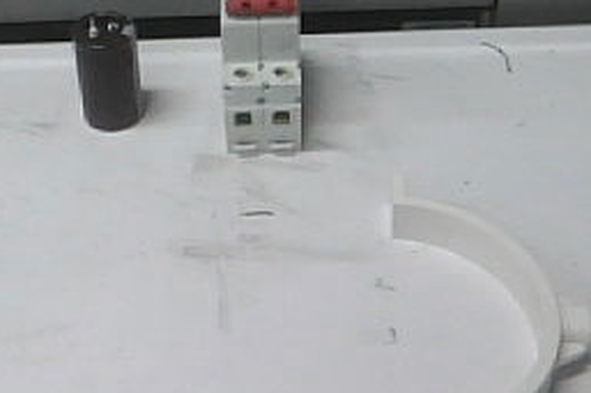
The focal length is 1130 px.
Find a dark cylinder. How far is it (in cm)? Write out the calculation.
Position in the image: (104, 42)
Opposite edges: (101, 15), (117, 129)
Apparent size = √((117 − 101)² + (129 − 15)²) = 115 px
True size ≈ 5.6 cm
Depth = focal length × true size ÷ apparent size = 1130 × 5.6 ÷ 115 = 55.0 cm
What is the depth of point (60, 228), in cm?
49.4
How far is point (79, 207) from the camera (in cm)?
50.4
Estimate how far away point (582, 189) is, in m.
0.50
